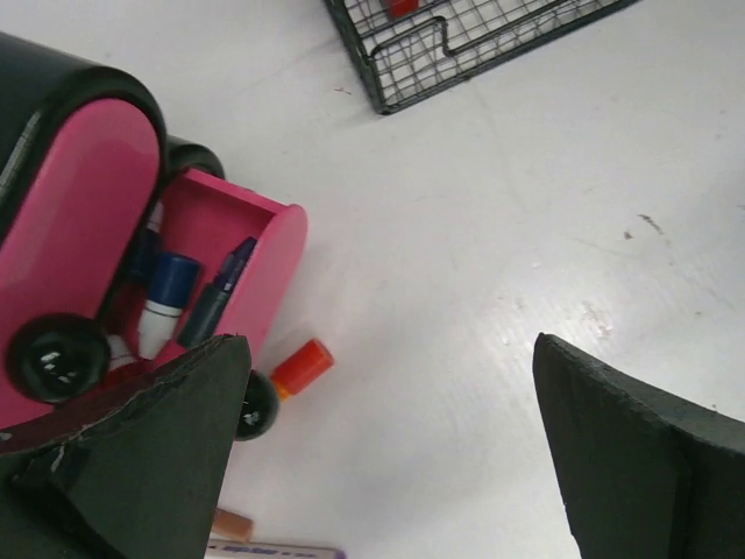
Question: What lateral offset separates the blue cap at 178,268 from the gripper's fingertips? Use a full sentence.
Answer: The side-to-side move that centers the gripper on the blue cap at 178,268 is 99 mm left.

Question: What distance along the pointing axis separates the jaws from the blue cap at 178,268? Use a full sentence.
Answer: Counting only the direction the gripper points, the blue cap at 178,268 is ahead of the jaw tips by 73 mm.

